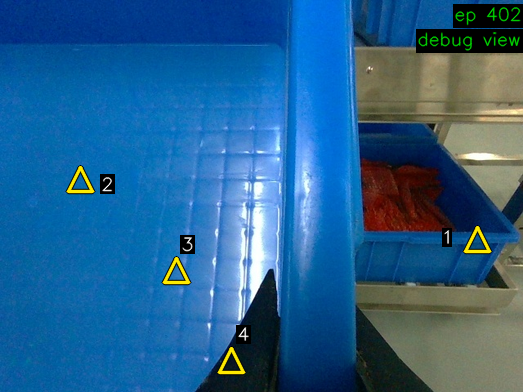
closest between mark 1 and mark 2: mark 2
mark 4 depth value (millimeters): 64
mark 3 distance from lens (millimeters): 234
